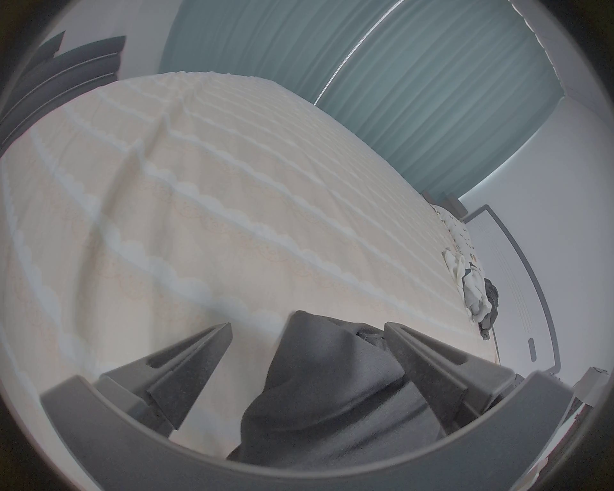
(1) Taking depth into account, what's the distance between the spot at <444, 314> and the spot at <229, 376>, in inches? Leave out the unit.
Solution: 17.3
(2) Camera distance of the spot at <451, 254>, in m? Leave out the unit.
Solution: 0.521
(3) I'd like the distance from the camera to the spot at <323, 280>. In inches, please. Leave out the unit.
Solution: 6.5
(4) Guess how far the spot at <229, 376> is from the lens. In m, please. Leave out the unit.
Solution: 0.081
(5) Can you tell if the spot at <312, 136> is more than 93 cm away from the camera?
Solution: nope
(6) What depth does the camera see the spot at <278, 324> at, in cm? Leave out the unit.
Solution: 11.8
